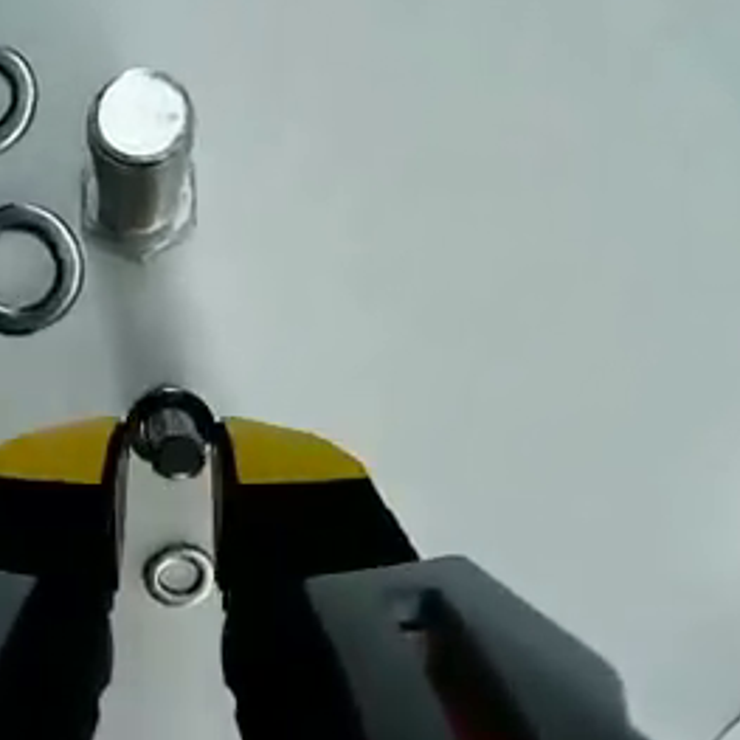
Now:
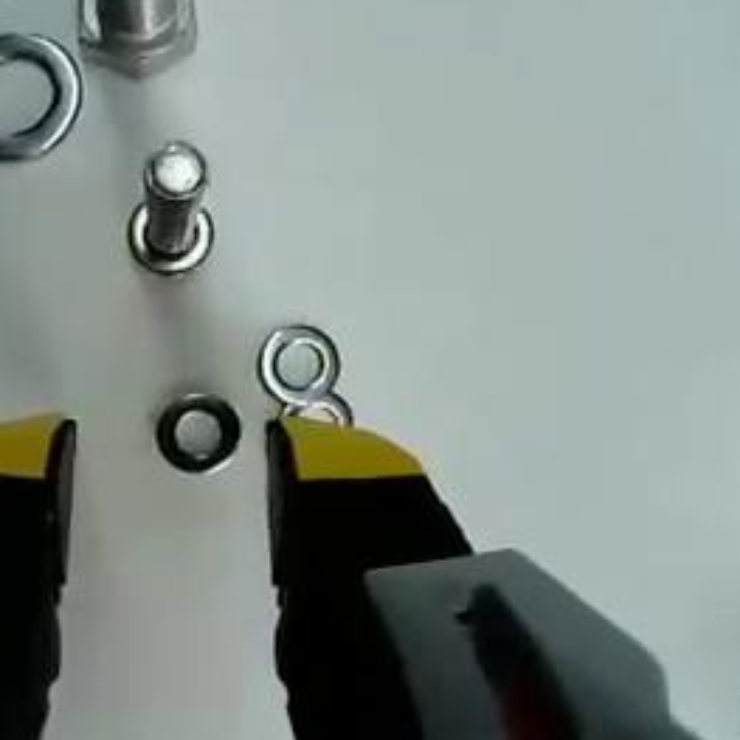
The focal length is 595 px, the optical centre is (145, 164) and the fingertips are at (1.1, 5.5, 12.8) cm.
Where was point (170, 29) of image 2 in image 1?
[170, 223]
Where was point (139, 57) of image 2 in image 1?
[141, 249]
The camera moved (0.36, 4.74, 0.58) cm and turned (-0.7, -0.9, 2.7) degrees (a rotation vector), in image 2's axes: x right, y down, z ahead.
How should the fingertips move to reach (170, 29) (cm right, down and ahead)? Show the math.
In image 1: (170, 223)
Lens distortion: small
With the camera's turn undone = (170, 223) rotated by (0.7, 0.9, -2.7) degrees = (182, 214)
Shift in y = 214 - 29 = 185 px
Pixels from centre = 214 - 164 = 50 px
Depth = (focal length * move down - pixels from centre * move ahead) / shift = (595 * 4.74 - 50 * 0.58) / 185 = (2820.3 - 29) / 185 = 2791.3 / 185 = 15.1 cm
Right of the camera = (x - centre x) * depth / focal length = (170 - 145) * 15.1 / 595 = 0.6 cm
Down from the camera = (y - centre y) * depth / focal length = (29 - 164) * 15.1 / 595 = -3.4 cm
Offset = (right, down, depth) - fingertips = (0.6, -3.4, 15.1) - (1.1, 5.5, 12.8) = (-0.5, -8.9, 2.3) cm
Between the fingers? no
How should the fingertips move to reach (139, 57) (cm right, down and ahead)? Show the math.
In image 1: (141, 249)
Lens distortion: small
With the camera's turn undone = (141, 249) rotated by (0.7, 0.9, -2.7) degrees = (154, 241)
Shift in y = 241 - 57 = 184 px
Pixels from centre = 241 - 164 = 77 px
Depth = (focal length * move down - pixels from centre * move ahead) / shift = (595 * 4.74 - 77 * 0.58) / 184 = (2820.3 - 44.66) / 184 = 2775.64 / 184 = 15.1 cm
Right of the camera = (x - centre x) * depth / focal length = (139 - 145) * 15.1 / 595 = -0.2 cm
Down from the camera = (y - centre y) * depth / focal length = (57 - 164) * 15.1 / 595 = -2.7 cm
Offset = (right, down, depth) - fingertips = (-0.2, -2.7, 15.1) - (1.1, 5.5, 12.8) = (-1.3, -8.2, 2.3) cm
Between the fingers? no
